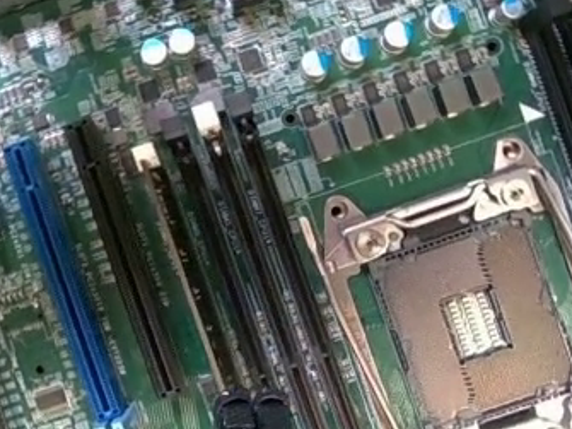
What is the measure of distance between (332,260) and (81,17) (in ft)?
0.363

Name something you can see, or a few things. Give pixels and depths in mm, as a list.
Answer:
- empty processor socket [480, 325]: 216 mm

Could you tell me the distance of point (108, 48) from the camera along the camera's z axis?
210 millimetres

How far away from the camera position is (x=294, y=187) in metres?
0.214

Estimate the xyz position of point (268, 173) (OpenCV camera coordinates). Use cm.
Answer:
(-0.6, -1.2, 20.7)

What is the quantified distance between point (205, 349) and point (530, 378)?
100 millimetres

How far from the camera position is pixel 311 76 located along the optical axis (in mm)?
207

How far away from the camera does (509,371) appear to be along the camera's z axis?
8.48 inches

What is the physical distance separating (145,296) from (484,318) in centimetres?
10.5

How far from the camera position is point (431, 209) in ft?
0.702

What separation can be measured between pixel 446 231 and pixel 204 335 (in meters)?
0.082

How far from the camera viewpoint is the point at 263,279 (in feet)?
0.683

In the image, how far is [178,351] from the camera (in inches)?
8.28

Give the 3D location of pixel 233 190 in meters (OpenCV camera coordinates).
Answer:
(-0.017, -0.007, 0.206)

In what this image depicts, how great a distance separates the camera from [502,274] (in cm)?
21.6
